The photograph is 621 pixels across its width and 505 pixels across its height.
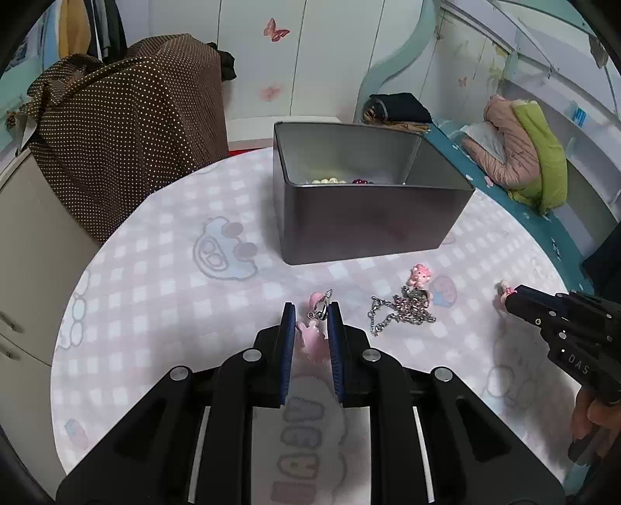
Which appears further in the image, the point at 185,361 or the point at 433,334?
the point at 433,334

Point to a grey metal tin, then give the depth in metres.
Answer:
[361, 218], 0.145 metres

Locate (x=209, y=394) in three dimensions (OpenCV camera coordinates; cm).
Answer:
(-3.4, 4.9, 6.4)

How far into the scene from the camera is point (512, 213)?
81.2 cm

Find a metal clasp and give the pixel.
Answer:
(324,306)

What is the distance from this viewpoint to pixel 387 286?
0.168 meters

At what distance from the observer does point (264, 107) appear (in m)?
1.096

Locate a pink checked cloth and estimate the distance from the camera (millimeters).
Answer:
(155, 311), 133 millimeters

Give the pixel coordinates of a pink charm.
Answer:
(420, 276)

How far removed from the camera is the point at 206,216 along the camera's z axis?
0.192 metres

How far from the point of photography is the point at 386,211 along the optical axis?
14.4cm

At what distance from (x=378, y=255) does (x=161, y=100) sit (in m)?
0.507

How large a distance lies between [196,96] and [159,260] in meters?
0.582

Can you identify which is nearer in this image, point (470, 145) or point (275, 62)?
point (275, 62)

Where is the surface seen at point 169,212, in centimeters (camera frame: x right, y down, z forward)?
(-13.0, -3.4, 19.1)

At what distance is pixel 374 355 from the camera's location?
77mm

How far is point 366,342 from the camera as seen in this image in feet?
0.290

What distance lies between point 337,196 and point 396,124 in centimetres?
115.4

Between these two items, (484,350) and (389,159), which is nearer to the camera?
(484,350)

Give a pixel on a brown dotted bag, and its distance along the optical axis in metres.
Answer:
(128, 128), 0.358 metres

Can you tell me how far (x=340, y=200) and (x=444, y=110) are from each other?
1701mm

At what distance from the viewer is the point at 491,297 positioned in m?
0.168
